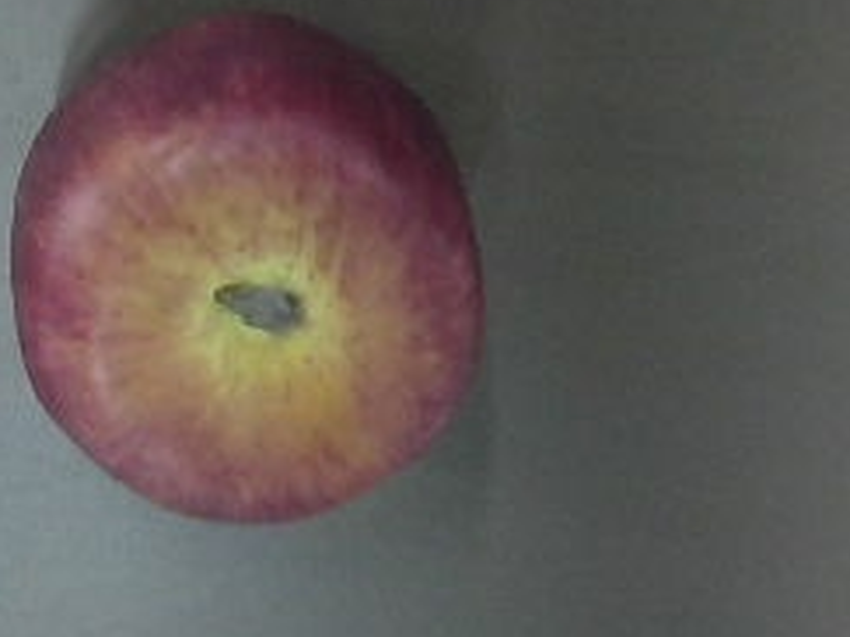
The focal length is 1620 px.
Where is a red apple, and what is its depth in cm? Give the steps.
Pixel: (243, 222)
Endpoints: (246, 15), (246, 519)
Size in the image = 519 - 15 = 504 px
Real size: about 7.7 cm
Distance = focal length * real size / size in the image = 1620 * 7.7 / 504 = 24.8 cm
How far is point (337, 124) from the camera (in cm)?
23.3
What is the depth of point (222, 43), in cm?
24.8
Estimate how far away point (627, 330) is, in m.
0.300
